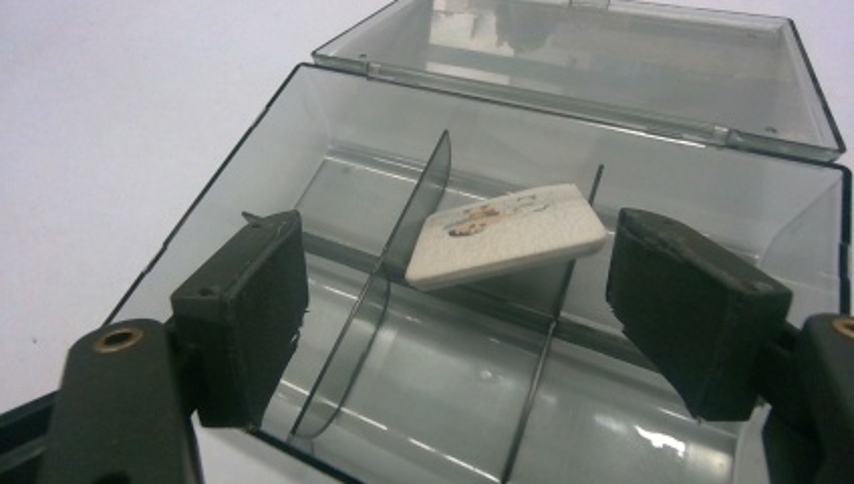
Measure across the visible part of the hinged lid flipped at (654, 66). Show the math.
Actual size ≈ 21.7 cm
Edge pixels: (367, 20), (820, 93)
Size in the image = √((820 - 367)² + (93 - 20)²) = 459 px
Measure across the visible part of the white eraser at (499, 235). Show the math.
Actual size ≈ 5.5 cm
Edge pixels: (413, 254), (594, 215)
Size in the image = √((594 - 413)² + (254 - 215)²) = 185 px
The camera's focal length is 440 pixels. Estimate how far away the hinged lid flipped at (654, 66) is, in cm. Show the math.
Depth = focal length × actual size / size in the image = 440 × 21.7 / 459 = 20.8 cm
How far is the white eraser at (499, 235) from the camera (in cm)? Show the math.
Depth = focal length × actual size / size in the image = 440 × 5.5 / 185 = 13.1 cm
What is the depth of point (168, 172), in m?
0.22
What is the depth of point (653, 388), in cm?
13.6
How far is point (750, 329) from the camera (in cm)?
6.8
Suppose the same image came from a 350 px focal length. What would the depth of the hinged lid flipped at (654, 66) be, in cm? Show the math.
Depth = focal length × actual size / size in the image = 350 × 21.7 / 459 = 16.5 cm
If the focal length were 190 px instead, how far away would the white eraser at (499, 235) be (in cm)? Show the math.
Depth = focal length × actual size / size in the image = 190 × 5.5 / 185 = 5.6 cm
